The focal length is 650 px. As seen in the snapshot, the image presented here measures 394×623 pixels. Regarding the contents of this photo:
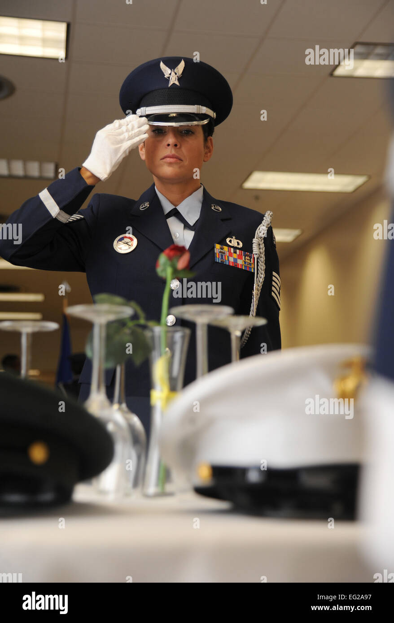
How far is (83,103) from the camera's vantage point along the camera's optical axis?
162 inches

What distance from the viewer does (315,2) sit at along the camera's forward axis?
3121 mm

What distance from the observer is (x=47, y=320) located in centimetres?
1340

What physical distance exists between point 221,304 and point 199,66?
531 millimetres

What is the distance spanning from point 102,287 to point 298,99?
10.4ft

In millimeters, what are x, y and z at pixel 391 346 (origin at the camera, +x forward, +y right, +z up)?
(376, 113, -20)

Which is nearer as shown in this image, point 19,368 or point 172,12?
point 19,368

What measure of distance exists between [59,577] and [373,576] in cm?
19

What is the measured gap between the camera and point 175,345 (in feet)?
2.19

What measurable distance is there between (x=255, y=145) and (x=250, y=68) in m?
1.12

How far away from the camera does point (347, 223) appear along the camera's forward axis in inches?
249

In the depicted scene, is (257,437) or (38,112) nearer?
(257,437)

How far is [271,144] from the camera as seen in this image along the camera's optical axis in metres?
4.78

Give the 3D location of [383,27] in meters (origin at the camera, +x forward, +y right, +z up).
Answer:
(3.39, 0.97, 1.48)

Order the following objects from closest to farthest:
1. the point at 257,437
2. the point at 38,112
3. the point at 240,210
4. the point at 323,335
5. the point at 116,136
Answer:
the point at 257,437, the point at 116,136, the point at 240,210, the point at 38,112, the point at 323,335

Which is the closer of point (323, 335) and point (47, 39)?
point (47, 39)

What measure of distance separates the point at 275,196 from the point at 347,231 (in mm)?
828

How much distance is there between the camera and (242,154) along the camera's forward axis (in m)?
4.95

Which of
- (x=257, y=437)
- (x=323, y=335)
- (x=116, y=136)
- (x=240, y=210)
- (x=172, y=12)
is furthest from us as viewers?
(x=323, y=335)

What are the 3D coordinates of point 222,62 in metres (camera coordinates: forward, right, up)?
(3.62, 0.14, 1.39)

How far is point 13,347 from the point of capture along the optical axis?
14.3 metres

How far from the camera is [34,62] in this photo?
3.69m

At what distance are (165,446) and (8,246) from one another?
80cm
